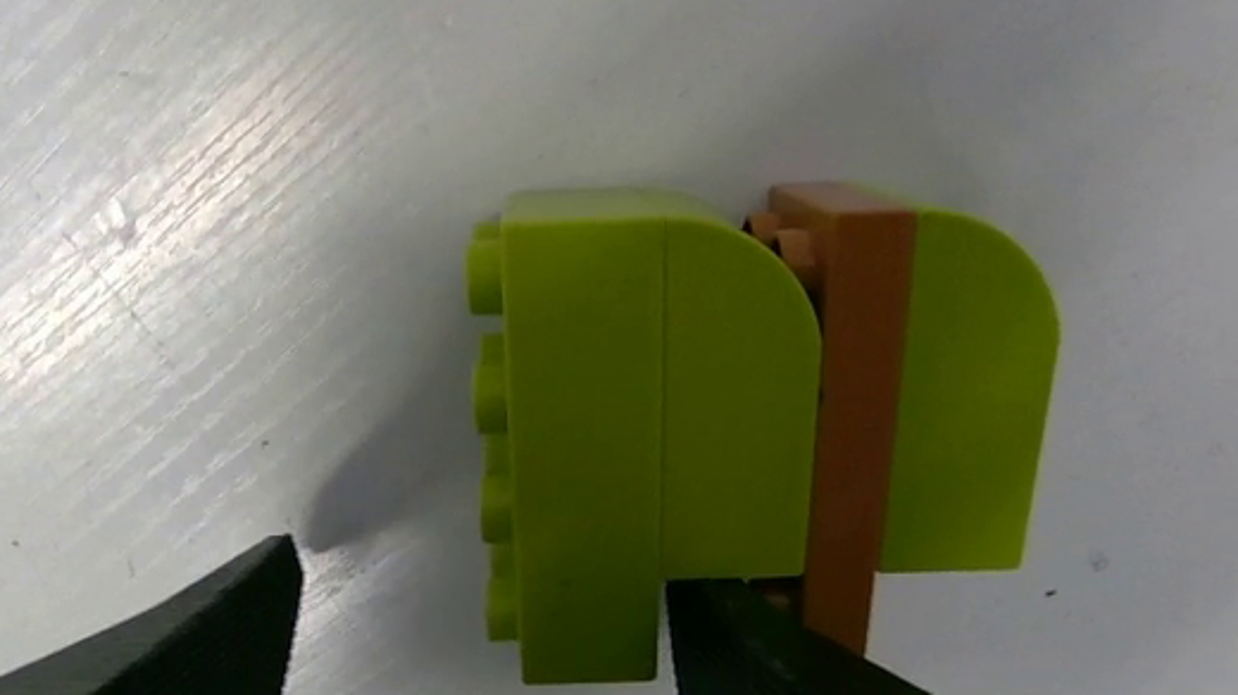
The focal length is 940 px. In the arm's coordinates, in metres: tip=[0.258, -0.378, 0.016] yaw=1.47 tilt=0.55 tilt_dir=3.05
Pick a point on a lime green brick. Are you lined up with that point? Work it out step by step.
Lime green brick: at (982, 339)
Where the gripper would land: (480, 543)
Gap right in the picture ≈ 0.060 m
Gap up in the picture ≈ 0.043 m
Picture right, in the arm's axes = (cos(yaw), sin(yaw)) = (cos(1.47), sin(1.47)) = (0.101, 0.995)
Picture up, in the arm's axes = (-sin(yaw), cos(yaw)) = (-0.995, 0.101)
Move = gap right × picture right + gap up × picture up = 0.060 × (0.101, 0.995) + 0.043 × (-0.995, 0.101) = (-0.037, 0.064) m
Target = tip + move = (0.258, -0.378) + (-0.037, 0.064) = (0.221, -0.314) m
Distance to move = √((-0.037)² + 0.064²) = 0.074 m
Lined up (within 0.02 m)? 0.074 ≥ 0.02, so no
